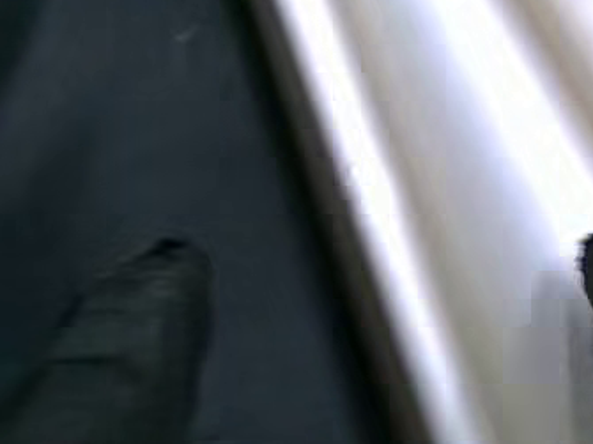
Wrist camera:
Find which of the spot at pixel [409, 395] and the spot at pixel [128, 6] lies farther from the camera. Return JSON.
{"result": "spot at pixel [128, 6]"}
Find which of the spot at pixel [517, 271] and the spot at pixel [209, 34] lies farther from the camera. Return JSON.
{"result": "spot at pixel [209, 34]"}
Find which of the spot at pixel [392, 209] and the spot at pixel [271, 101] lies farther from the camera. Return JSON.
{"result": "spot at pixel [271, 101]"}
how far away is the spot at pixel [544, 184] from the camera in this shot
I need it in mm. No need to be exact. Return JSON.
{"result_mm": 119}
Quick check: how far is the spot at pixel [209, 34] from the spot at pixel [392, 209]? I need it in mm. No need to be exact. Return JSON.
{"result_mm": 87}
What distance is there between the spot at pixel [544, 184] and the spot at pixel [271, 101]? I need it in mm. No need to be exact. Return JSON.
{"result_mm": 79}
Distance between the spot at pixel [517, 271] and the spot at pixel [128, 6] please
I need it in mm. No need to be exact. Return JSON.
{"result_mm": 125}
